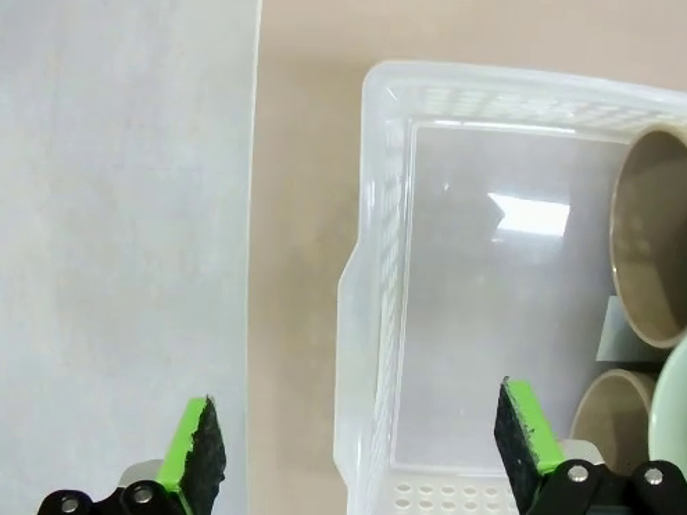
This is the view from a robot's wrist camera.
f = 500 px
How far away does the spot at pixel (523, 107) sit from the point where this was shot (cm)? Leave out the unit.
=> 19.6
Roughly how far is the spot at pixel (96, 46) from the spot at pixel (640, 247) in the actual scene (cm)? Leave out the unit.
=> 93.6
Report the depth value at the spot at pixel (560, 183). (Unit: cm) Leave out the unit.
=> 21.6
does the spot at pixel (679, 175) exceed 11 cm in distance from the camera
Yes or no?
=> yes
